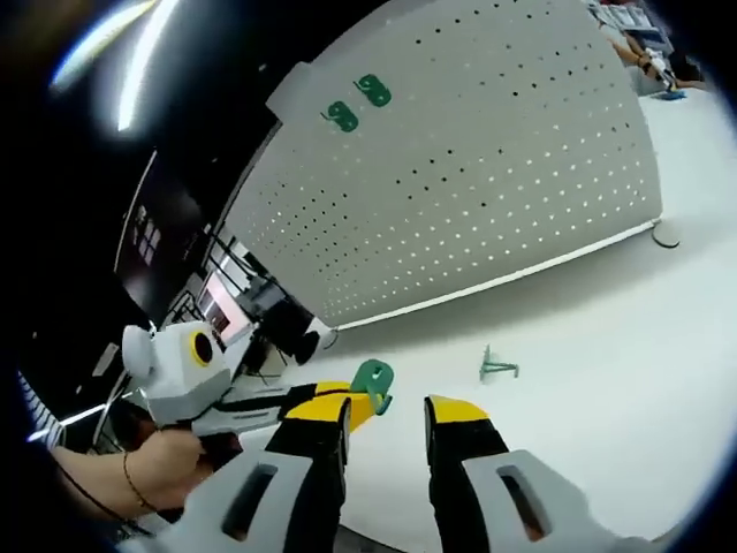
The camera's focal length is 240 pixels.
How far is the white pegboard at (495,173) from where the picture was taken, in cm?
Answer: 23.9 centimetres
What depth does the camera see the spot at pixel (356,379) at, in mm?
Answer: 154 millimetres
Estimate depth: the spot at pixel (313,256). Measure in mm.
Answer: 429 millimetres
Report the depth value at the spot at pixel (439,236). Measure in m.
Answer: 0.324 metres
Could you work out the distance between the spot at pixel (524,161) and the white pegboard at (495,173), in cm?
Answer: 3.9 centimetres
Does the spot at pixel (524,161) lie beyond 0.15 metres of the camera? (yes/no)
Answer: yes
